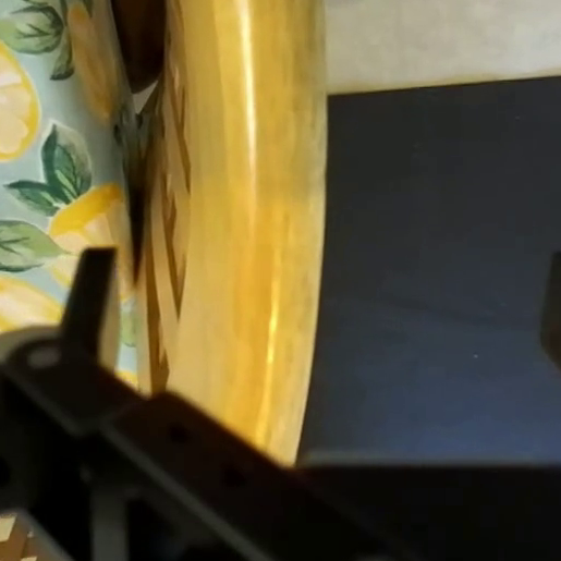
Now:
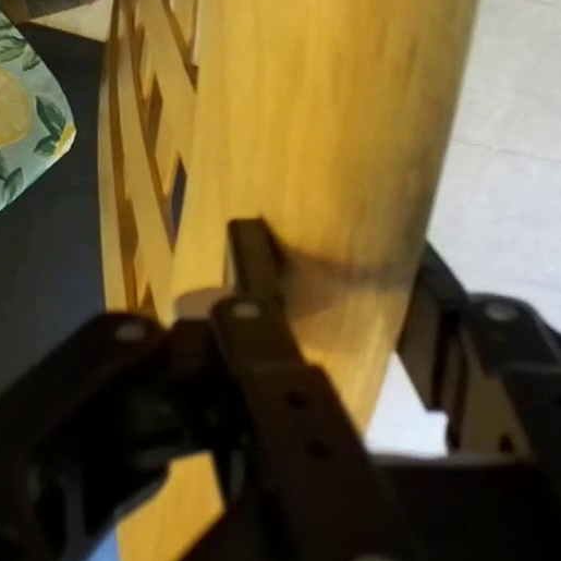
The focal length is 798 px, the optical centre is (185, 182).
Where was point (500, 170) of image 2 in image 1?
out of view
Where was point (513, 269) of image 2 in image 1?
out of view
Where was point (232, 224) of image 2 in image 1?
moved
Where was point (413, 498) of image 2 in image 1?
on the gripper
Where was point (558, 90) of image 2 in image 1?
out of view
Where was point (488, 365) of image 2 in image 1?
on the gripper
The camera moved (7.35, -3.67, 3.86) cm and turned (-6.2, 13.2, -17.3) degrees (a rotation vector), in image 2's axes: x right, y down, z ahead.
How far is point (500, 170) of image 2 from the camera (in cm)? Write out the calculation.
Match in image 1: out of view, so can't triangulate
Depth ≈ 124.3 cm
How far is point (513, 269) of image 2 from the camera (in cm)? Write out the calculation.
Match in image 1: out of view, so can't triangulate
Depth ≈ 134.1 cm
